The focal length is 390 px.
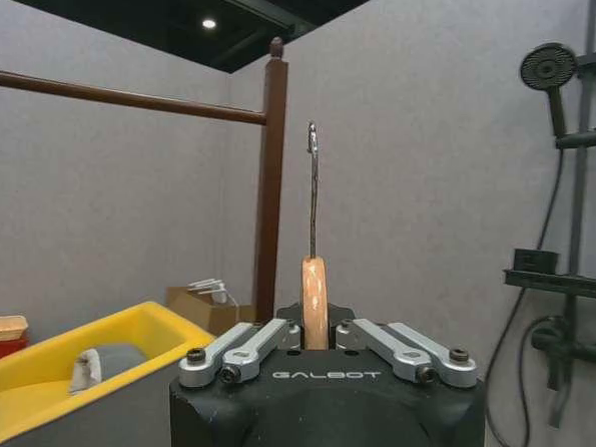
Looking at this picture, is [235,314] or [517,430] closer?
[517,430]

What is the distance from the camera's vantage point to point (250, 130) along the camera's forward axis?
2334 mm

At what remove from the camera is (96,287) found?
216.7 centimetres

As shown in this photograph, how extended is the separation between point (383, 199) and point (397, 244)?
0.620 ft

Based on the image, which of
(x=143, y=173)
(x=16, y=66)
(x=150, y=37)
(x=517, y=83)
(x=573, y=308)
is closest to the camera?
(x=573, y=308)

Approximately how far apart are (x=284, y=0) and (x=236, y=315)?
389.6cm

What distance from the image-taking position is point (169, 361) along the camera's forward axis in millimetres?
1453

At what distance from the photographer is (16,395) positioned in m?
1.640

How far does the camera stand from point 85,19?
454.7 cm

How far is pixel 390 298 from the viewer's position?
4.958 feet

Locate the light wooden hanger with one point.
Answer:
[315,303]

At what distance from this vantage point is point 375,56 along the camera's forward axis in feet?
5.398

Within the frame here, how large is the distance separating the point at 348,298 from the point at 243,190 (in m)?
1.037

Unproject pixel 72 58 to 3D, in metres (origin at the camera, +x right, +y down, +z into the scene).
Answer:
(-1.193, -0.873, 2.049)

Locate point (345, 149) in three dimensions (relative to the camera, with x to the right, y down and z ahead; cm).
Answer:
(20.8, -32.8, 175.2)

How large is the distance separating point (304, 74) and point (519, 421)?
1717mm

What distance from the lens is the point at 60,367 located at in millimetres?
1815

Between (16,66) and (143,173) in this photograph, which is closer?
(16,66)
